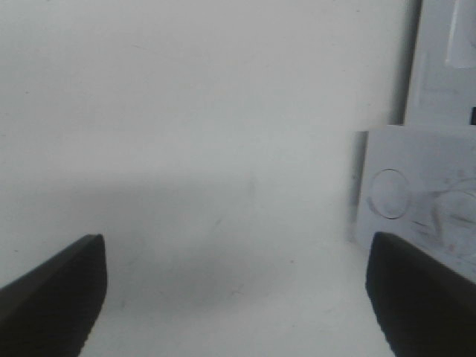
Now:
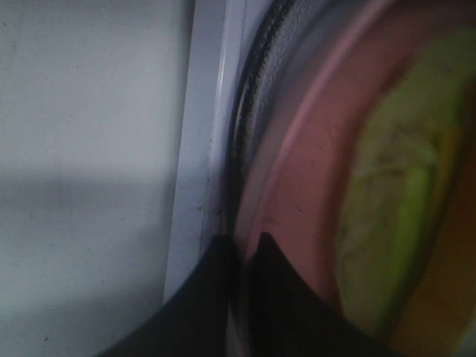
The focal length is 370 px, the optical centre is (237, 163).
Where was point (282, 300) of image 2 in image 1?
on the gripper
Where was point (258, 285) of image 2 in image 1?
on the gripper
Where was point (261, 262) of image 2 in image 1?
on the gripper
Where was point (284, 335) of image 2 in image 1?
on the gripper
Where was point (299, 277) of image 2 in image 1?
on the gripper
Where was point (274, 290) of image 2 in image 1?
on the gripper
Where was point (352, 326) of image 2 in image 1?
on the gripper
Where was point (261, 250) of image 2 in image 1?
on the gripper
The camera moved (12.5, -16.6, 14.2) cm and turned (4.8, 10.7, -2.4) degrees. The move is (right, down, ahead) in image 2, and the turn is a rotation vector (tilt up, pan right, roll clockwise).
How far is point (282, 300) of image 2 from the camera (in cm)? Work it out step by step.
Match in image 1: it moves with the camera, so can't triangulate
Depth by eye ≈ 7.8 cm
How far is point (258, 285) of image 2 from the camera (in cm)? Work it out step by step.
Match in image 1: it moves with the camera, so can't triangulate
Depth by eye ≈ 9.2 cm
